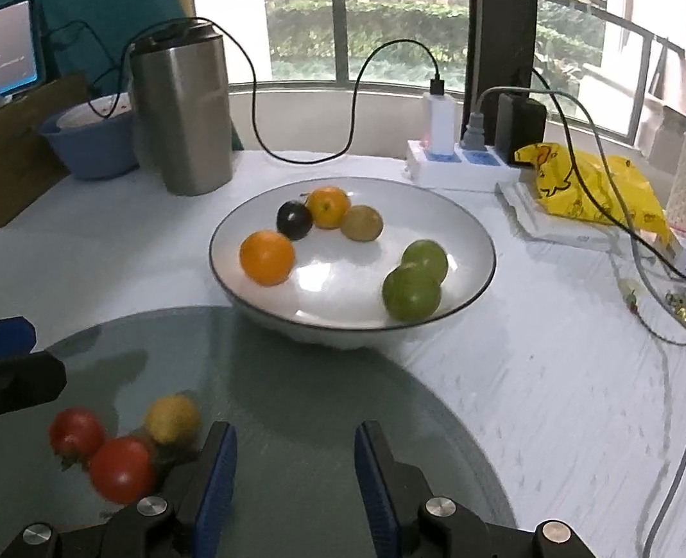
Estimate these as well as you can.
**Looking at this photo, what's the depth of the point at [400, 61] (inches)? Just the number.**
66.4

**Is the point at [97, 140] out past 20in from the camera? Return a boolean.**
False

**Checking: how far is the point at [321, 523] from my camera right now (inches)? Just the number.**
5.3

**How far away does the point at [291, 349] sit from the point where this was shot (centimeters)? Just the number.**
20.8

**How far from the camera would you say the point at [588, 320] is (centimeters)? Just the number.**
22.8

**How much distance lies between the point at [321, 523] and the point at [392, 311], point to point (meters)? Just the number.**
0.113

